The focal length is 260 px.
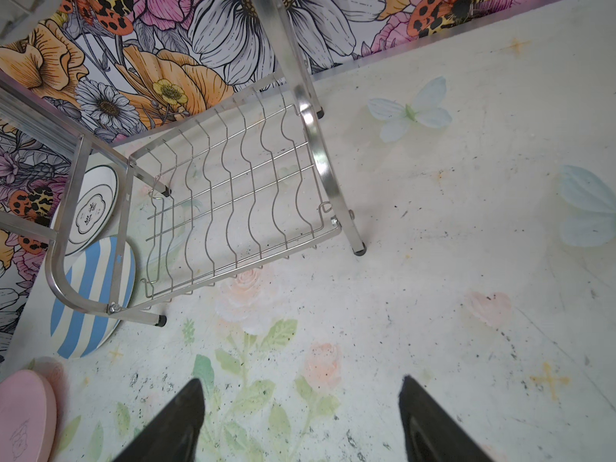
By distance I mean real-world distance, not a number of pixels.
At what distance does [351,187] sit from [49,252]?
35.9 centimetres

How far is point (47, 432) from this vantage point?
0.354 metres

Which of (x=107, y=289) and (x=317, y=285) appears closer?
(x=317, y=285)

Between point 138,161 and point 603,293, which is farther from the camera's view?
point 138,161

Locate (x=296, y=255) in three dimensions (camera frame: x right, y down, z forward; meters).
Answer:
(-0.016, 0.031, 0.341)

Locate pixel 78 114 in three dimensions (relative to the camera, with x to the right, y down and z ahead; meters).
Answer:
(-0.523, -0.247, 0.584)

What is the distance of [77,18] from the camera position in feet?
1.385

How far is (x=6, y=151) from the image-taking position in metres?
0.543

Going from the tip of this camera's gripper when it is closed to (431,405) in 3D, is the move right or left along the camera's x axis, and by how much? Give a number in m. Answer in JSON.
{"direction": "right", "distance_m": 0.039}

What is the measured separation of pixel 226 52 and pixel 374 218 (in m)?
0.382

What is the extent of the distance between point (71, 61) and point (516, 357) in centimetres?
78.8

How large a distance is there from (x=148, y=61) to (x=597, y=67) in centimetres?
65.2

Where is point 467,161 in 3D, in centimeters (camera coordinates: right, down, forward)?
(18.9, -7.6, 31.4)

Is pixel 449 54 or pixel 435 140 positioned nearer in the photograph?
pixel 435 140

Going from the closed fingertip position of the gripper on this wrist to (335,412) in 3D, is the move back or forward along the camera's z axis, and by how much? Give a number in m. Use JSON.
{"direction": "forward", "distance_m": 0.167}

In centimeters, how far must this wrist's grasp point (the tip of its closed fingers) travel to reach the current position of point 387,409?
20.5

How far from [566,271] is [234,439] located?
1.227 ft

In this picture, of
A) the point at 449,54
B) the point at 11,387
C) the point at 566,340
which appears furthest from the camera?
the point at 11,387

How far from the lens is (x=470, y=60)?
1.204 feet

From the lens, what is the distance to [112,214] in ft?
1.678

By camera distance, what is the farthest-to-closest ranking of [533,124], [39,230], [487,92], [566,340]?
1. [487,92]
2. [533,124]
3. [39,230]
4. [566,340]

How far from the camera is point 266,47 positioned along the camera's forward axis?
17.75 inches

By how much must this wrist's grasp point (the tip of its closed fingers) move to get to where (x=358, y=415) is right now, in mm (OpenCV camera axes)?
(52, 118, 160)

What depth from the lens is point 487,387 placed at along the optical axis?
0.231m

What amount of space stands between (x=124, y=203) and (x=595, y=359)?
55.2 centimetres

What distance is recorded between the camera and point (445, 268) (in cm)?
27.9

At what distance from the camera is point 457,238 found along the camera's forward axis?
11.28 inches
